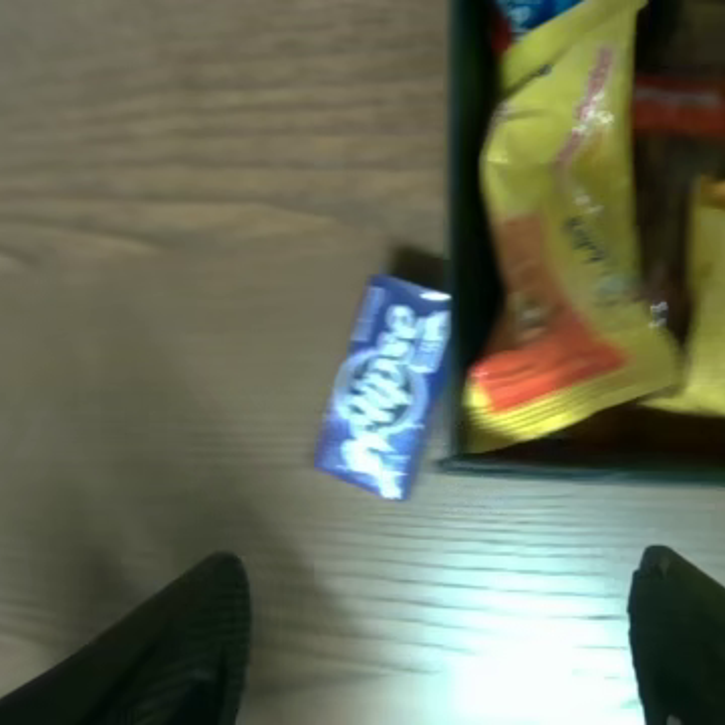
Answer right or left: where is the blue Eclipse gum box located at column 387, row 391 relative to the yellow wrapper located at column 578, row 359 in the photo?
left

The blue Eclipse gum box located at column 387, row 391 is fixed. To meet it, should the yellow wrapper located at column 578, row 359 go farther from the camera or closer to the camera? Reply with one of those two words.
farther

